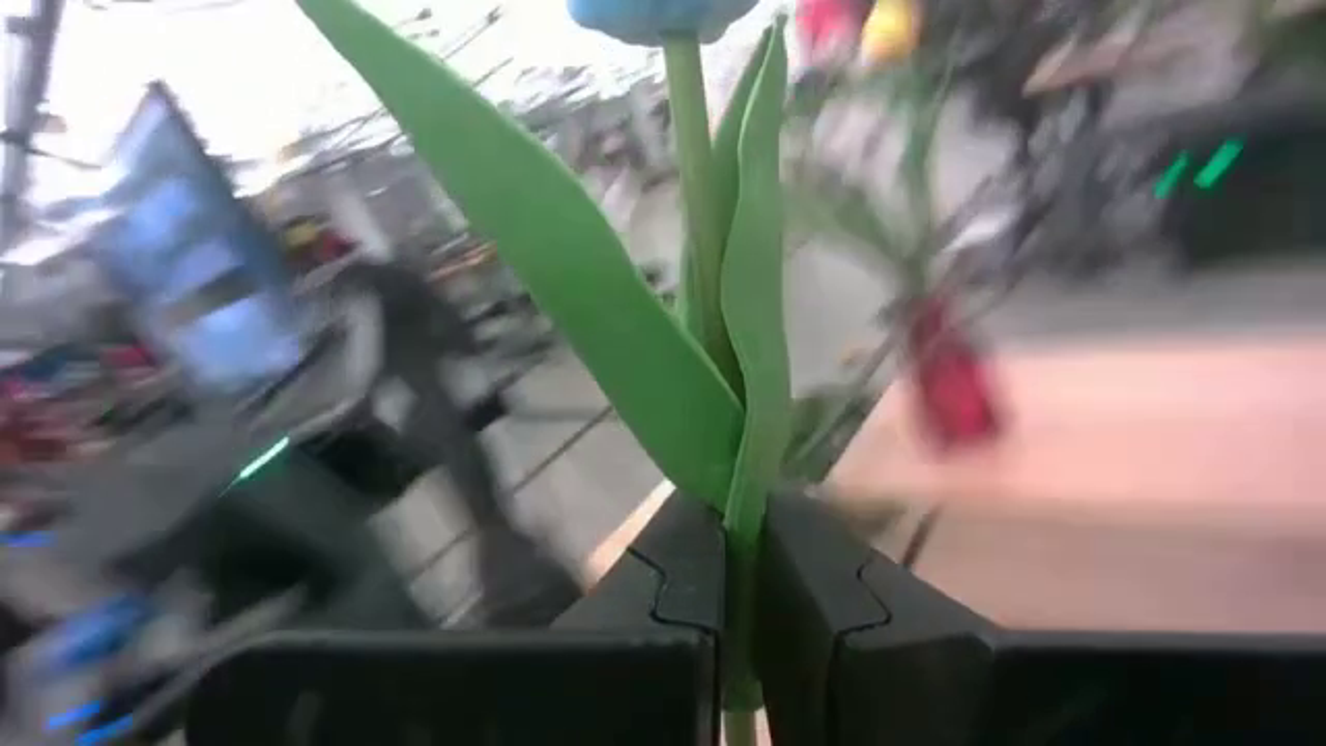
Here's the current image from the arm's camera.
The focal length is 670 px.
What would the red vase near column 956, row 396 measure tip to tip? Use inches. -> 4.3
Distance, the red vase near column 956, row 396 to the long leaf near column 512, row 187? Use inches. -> 17.5
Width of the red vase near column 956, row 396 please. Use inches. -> 1.8
